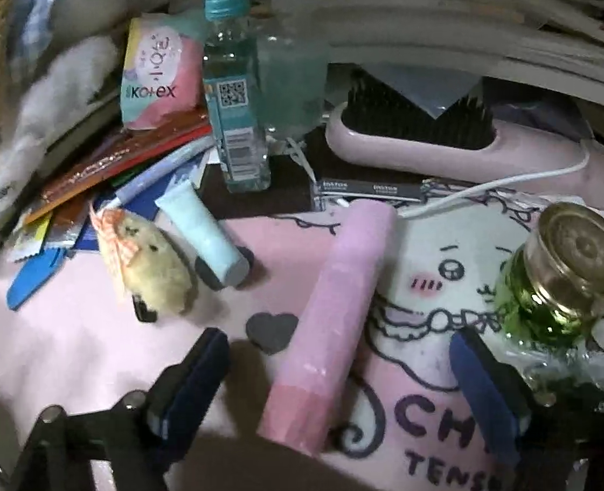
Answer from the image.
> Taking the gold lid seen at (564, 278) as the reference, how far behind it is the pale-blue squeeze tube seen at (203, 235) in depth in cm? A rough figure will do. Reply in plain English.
The depth of the pale-blue squeeze tube seen at (203, 235) exceeds that of the gold lid seen at (564, 278) by 7 centimetres.
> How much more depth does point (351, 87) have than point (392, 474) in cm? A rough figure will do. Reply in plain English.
From the camera, point (351, 87) is more distant than point (392, 474) by 9 centimetres.
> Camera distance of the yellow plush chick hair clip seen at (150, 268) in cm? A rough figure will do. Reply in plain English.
In camera coordinates, the yellow plush chick hair clip seen at (150, 268) has a depth of 12 centimetres.
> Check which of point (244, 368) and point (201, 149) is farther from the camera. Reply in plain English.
Of point (244, 368) and point (201, 149), the one with the larger depth is point (201, 149).
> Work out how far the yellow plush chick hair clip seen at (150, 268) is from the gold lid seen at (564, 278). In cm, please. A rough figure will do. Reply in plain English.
A straight line from the yellow plush chick hair clip seen at (150, 268) to the gold lid seen at (564, 278) would be 15 centimetres long.
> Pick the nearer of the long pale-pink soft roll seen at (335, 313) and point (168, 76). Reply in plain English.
Of the two, the long pale-pink soft roll seen at (335, 313) and point (168, 76), the one nearest the camera is the long pale-pink soft roll seen at (335, 313).
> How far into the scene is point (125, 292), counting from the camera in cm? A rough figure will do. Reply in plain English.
From the lens, point (125, 292) is about 12 centimetres away.
